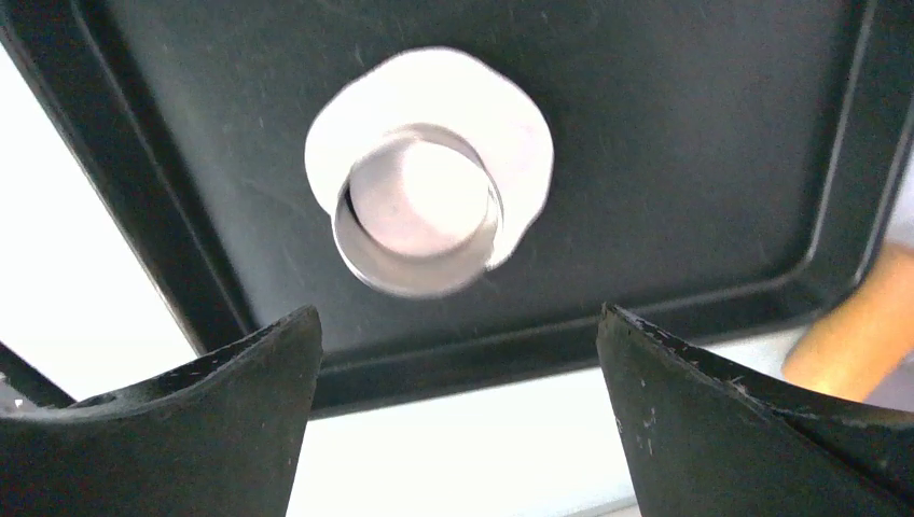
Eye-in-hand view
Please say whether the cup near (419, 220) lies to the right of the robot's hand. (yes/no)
no

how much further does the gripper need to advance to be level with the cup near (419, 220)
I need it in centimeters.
7.4 cm

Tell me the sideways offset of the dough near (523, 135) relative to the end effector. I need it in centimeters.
2.8 cm to the right

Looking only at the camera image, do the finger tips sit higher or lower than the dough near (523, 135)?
lower

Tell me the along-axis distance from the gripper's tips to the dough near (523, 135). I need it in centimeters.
9.1 cm

